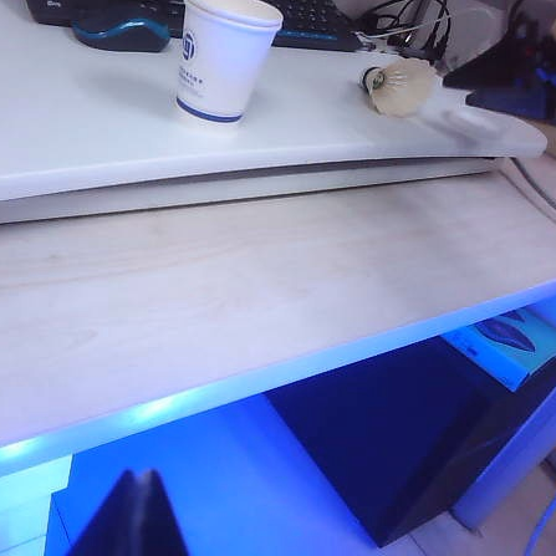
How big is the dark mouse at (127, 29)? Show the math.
Actual span: about 9.6 cm
Endpoints: (72, 29), (167, 29)
Apparent span = 167 - 72 = 95 px
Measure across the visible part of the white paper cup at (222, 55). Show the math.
Actual span: about 6.0 cm
Endpoints: (183, 47), (262, 65)
Apparent span = sqrt((262 - 183)^2 + (65 - 47)^2) = 81 px
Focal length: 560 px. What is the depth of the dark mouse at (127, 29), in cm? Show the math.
Depth = focal length * actual span / apparent span = 560 * 9.6 / 95 = 56.6 cm
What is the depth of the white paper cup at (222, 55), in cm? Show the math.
Depth = focal length * actual span / apparent span = 560 * 6.0 / 81 = 41.5 cm
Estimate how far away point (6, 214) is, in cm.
37.1
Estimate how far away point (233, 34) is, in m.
0.392
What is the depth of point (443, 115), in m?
0.620
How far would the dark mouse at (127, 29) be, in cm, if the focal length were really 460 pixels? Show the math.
Depth = focal length * actual span / apparent span = 460 * 9.6 / 95 = 46.5 cm
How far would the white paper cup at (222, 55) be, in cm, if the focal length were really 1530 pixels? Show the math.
Depth = focal length * actual span / apparent span = 1530 * 6.0 / 81 = 113.3 cm
